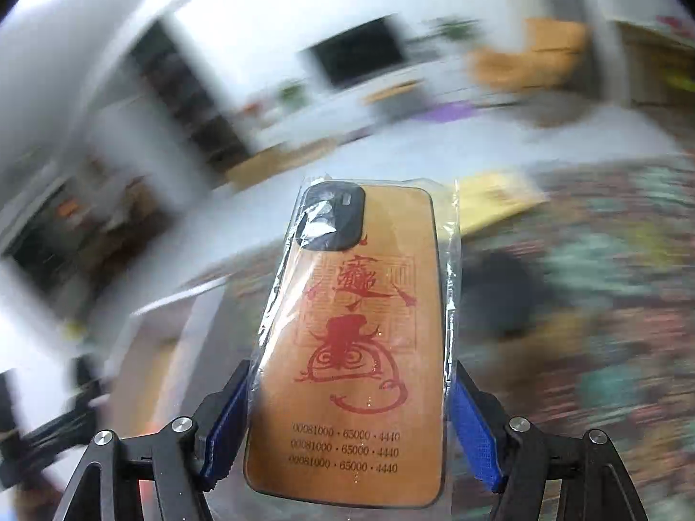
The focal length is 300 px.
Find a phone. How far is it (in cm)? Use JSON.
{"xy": [347, 416], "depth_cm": 9.4}
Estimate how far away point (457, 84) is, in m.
2.010
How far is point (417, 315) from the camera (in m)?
0.112
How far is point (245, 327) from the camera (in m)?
0.513
